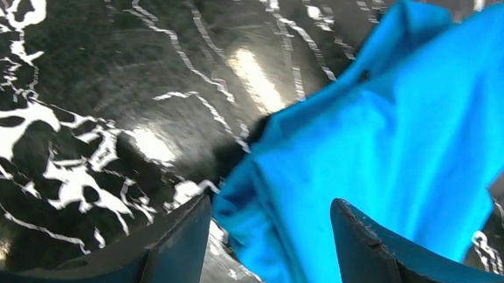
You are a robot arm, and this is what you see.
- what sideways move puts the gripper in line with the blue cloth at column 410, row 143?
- It comes to 9.1 cm to the right.
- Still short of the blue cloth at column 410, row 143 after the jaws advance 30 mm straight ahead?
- Yep.
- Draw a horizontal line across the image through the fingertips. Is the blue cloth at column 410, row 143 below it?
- Nope.
